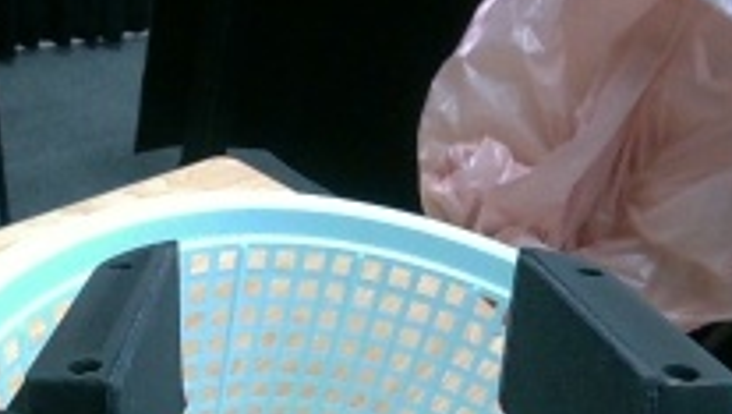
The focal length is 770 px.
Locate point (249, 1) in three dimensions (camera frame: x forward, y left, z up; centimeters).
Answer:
(164.3, 24.9, 42.8)

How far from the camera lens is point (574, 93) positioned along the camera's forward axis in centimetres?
34.0

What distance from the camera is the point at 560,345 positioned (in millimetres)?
94

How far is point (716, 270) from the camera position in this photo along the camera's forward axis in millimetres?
323

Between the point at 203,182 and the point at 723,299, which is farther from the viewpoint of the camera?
the point at 203,182

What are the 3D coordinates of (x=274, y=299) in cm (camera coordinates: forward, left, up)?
(28.6, 3.5, -3.5)

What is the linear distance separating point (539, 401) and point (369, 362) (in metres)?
0.202

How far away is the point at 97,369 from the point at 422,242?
218 mm

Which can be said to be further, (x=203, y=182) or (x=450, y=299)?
(x=203, y=182)

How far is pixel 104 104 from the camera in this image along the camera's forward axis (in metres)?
2.310

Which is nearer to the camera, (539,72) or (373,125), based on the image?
(539,72)

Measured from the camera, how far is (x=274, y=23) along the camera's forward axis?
1.720m

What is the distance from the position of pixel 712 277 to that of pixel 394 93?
52.34 inches

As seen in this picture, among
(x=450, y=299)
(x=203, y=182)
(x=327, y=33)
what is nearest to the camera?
(x=450, y=299)

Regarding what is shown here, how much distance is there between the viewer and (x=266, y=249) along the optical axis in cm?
27.9

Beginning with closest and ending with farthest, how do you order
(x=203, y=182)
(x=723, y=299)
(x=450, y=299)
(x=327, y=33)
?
(x=450, y=299) → (x=723, y=299) → (x=203, y=182) → (x=327, y=33)

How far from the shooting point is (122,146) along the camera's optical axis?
209.6 centimetres

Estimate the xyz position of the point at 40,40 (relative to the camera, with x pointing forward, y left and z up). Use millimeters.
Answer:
(2557, 1105, 565)

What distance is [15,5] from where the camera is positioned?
7.880ft

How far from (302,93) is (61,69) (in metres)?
1.117

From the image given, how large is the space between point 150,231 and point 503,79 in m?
0.177

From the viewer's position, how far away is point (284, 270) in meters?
0.284

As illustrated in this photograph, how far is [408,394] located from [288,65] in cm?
157.4
